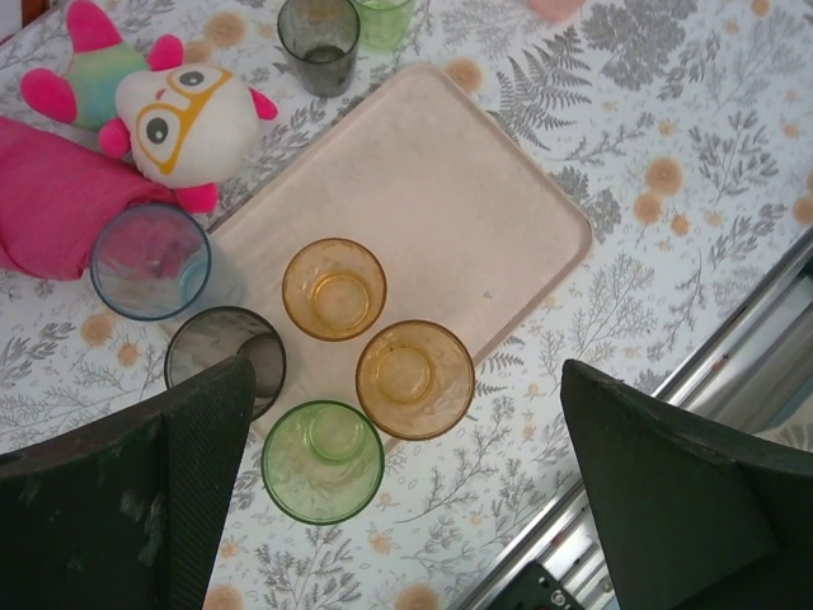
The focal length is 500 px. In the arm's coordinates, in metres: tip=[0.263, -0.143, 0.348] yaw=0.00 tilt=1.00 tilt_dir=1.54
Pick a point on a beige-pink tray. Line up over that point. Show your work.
Beige-pink tray: at (432, 192)
Where the gripper would land: (393, 371)
Error right in the image ≈ 0.038 m
Error up in the image ≈ 0.179 m
Image right, in the arm's axes = (cos(yaw), sin(yaw)) = (cos(0.00), sin(0.00)) = (1.000, 0.000)
Image up, in the arm's axes = (-sin(yaw), cos(yaw)) = (0.000, 1.000)
Move = error right · image right + error up · image up = 0.038 · (1.000, 0.000) + 0.179 · (0.000, 1.000) = (0.038, 0.179) m
New position = tip + move = (0.263, -0.143) + (0.038, 0.179) = (0.301, 0.036) m
Length of the move = √(0.038² + 0.179²) = 0.183 m
Lined up before the move (within 0.02 m)? 0.183 ≥ 0.02, so no
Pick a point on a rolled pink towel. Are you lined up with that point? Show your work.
Rolled pink towel: at (56, 192)
Where the gripper would land: (393, 371)
Error right in the image ≈ -0.286 m
Error up in the image ≈ 0.147 m
Image right, in the arm's axes = (cos(yaw), sin(yaw)) = (cos(0.00), sin(0.00)) = (1.000, 0.000)
Image up, in the arm's axes = (-sin(yaw), cos(yaw)) = (0.000, 1.000)
Move = error right · image right + error up · image up = -0.286 · (1.000, 0.000) + 0.147 · (0.000, 1.000) = (-0.286, 0.147) m
New position = tip + move = (0.263, -0.143) + (-0.286, 0.147) = (-0.023, 0.004) m
Length of the move = √((-0.286)² + 0.147²) = 0.322 m
Lined up (within 0.02 m)? 0.322 ≥ 0.02, so no
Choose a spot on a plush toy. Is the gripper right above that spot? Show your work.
Plush toy: at (178, 122)
Where the gripper would land: (393, 371)
Error right in the image ≈ -0.183 m
Error up in the image ≈ 0.205 m
Image right, in the arm's axes = (cos(yaw), sin(yaw)) = (cos(0.00), sin(0.00)) = (1.000, 0.000)
Image up, in the arm's axes = (-sin(yaw), cos(yaw)) = (0.000, 1.000)
Move = error right · image right + error up · image up = -0.183 · (1.000, 0.000) + 0.205 · (0.000, 1.000) = (-0.183, 0.205) m
New position = tip + move = (0.263, -0.143) + (-0.183, 0.205) = (0.080, 0.062) m
Length of the move = √((-0.183)² + 0.205²) = 0.275 m
Lined up (within 0.02 m)? 0.275 ≥ 0.02, so no
